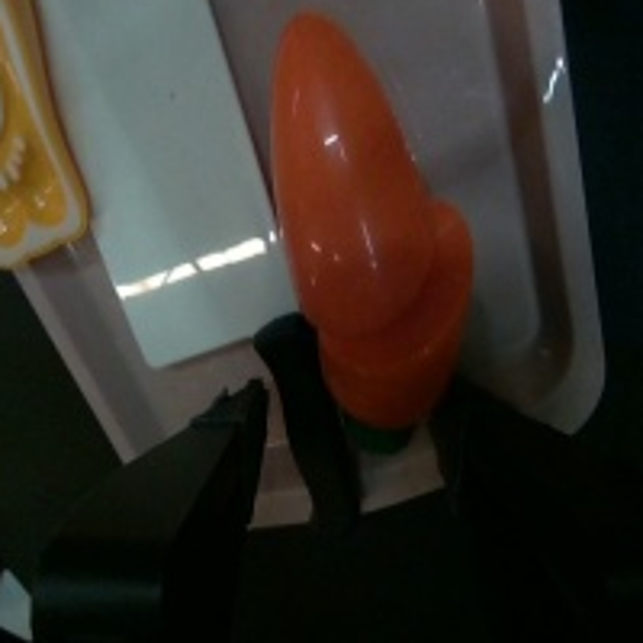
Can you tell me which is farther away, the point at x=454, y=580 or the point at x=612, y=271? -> The point at x=454, y=580
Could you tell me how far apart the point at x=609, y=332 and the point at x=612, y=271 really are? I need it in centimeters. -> 1.4 centimetres
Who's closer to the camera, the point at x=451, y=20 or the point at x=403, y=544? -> The point at x=451, y=20
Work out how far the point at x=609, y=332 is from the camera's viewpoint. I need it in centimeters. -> 13.4 centimetres
